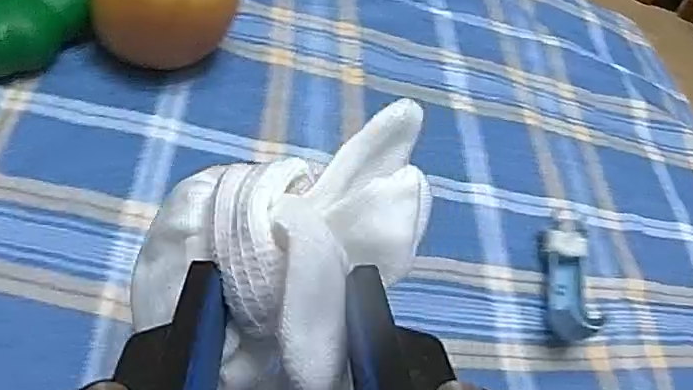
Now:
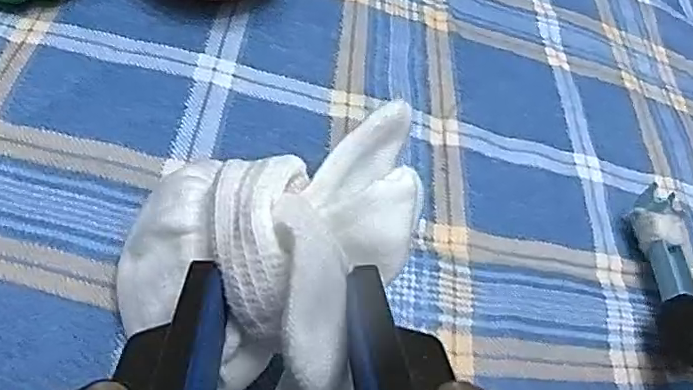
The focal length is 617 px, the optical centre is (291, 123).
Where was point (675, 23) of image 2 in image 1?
[583, 61]
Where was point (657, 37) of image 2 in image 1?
[563, 75]
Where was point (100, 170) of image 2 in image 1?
[76, 210]
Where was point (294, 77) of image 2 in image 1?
[227, 131]
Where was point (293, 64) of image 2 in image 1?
[227, 120]
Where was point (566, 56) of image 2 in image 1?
[470, 100]
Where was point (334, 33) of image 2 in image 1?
[261, 93]
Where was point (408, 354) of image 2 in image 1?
on the gripper
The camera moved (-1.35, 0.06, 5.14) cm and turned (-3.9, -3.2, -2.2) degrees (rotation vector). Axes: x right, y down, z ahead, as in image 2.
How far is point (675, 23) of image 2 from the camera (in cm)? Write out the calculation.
In image 1: (583, 61)
Lens distortion: too large to triangulate
Depth by eye ≈ 33.2 cm
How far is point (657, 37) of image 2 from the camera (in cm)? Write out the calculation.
In image 1: (563, 75)
Lens distortion: too large to triangulate
Depth by eye ≈ 31.6 cm
